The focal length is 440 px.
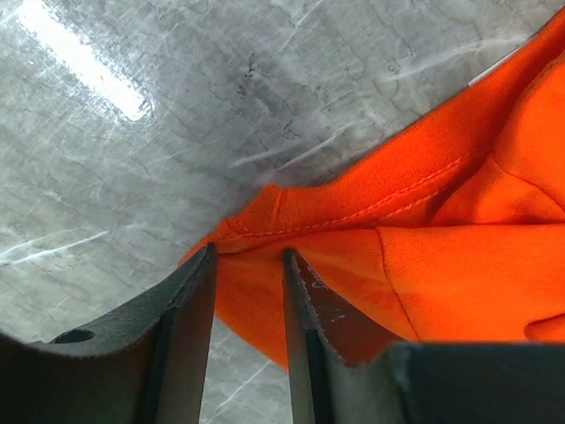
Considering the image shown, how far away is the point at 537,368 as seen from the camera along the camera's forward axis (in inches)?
1.31

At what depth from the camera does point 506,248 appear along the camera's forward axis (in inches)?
5.68

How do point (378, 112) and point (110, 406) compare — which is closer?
point (110, 406)

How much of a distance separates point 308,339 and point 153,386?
2.7 cm

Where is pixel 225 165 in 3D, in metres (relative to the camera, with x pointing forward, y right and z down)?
(0.143, -0.019, -0.015)

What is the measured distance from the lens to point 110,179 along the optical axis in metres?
0.140

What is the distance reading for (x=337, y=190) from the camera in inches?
5.73

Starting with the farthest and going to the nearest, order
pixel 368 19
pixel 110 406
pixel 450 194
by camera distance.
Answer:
pixel 450 194, pixel 368 19, pixel 110 406

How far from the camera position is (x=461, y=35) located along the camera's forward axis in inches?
5.26

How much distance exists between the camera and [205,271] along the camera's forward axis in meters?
0.119

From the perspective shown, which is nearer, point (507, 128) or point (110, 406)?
point (110, 406)

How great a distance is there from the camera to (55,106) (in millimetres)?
127

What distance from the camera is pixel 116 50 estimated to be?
0.123 m

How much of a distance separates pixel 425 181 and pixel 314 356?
0.326 feet

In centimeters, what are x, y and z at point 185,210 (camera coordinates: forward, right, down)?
(14.8, -3.3, 0.0)

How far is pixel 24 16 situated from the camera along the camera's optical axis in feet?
0.379

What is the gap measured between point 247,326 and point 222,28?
0.103 m

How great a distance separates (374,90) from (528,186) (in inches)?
2.25

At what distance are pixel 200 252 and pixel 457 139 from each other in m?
0.090

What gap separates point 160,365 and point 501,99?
12.7 cm

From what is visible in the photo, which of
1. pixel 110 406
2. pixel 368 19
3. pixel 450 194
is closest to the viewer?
pixel 110 406

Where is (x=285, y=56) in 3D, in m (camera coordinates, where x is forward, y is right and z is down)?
(0.130, 0.001, -0.046)
